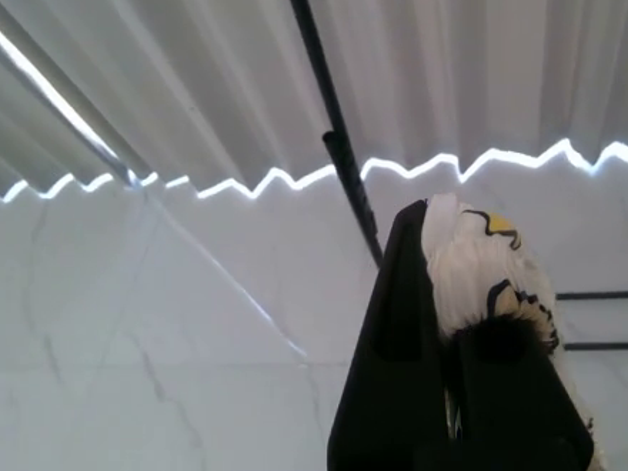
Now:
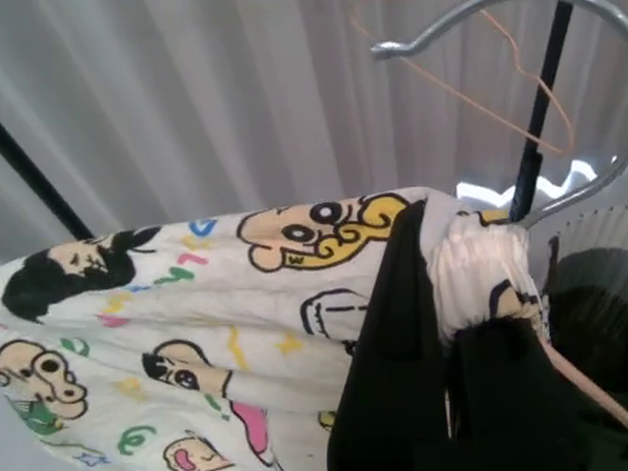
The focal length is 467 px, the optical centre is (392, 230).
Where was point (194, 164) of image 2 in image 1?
[400, 71]
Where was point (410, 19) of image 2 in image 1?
out of view
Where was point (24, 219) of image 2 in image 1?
[245, 105]
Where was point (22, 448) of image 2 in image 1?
[224, 302]
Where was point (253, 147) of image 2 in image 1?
[460, 60]
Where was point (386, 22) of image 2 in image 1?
out of view
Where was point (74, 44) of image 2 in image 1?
out of view
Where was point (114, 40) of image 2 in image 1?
out of view
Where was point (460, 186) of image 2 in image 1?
out of view
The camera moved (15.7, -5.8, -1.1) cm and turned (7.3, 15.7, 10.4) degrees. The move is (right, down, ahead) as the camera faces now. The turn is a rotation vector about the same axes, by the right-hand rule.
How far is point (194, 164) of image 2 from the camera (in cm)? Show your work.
Same point in image 1: (400, 71)
Lens distortion: small
Without the rotation = (400, 71) rotated by (-7.3, -15.7, -10.4) degrees = (248, 143)
Disparity in x = 248 - 194 = 54 px
Pixels from centre = 248 - 392 = -144 px
Depth = (focal length * move right - pixels from centre * move ahead) / disparity = (467 * 15.7 - (-144) * (-1.1)) / 54 = (7331.9 - 158.4) / 54 = 7173.5 / 54 = 132.8 cm
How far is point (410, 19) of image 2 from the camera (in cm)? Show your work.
Same point in image 1: out of view, so can't triangulate
Depth ~ 118.4 cm
